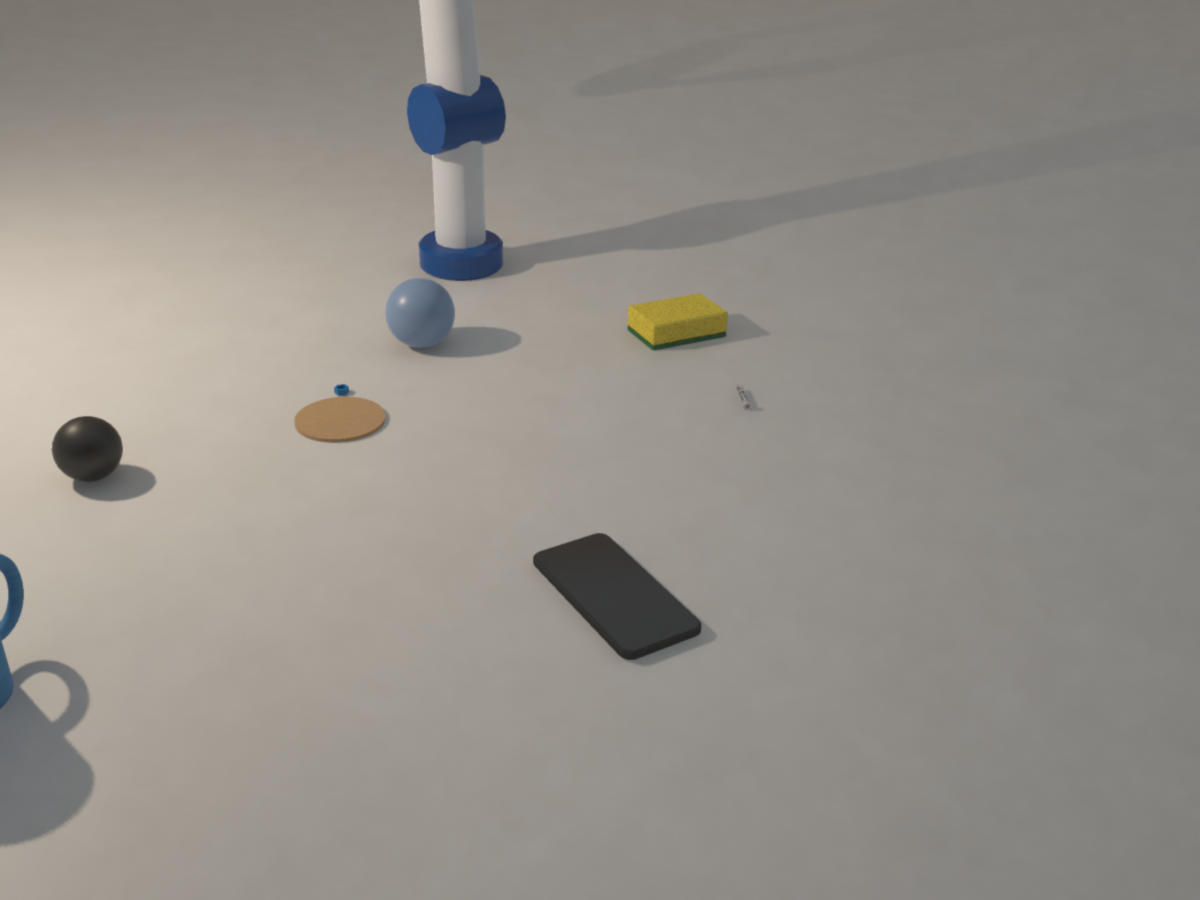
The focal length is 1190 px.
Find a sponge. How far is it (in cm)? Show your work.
Location: (677, 321)
Opposite edges: (628, 330), (727, 313)
Size in the image = √((727 − 628)² + (330 − 313)²) = 100 px
Actual size ≈ 11.0 cm
Depth = focal length × actual size ÷ size in the image = 1190 × 11.0 ÷ 100 = 130.9 cm
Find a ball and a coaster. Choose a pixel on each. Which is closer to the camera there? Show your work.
Ball: pixel (87, 448), depth ≈ 100.5 cm
Coaster: pixel (339, 419), depth ≈ 113.8 cm
Depths: 100.5 < 113.8
Closer: ball
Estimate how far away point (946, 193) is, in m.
1.813
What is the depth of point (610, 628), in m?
0.866
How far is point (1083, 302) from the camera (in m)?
1.450
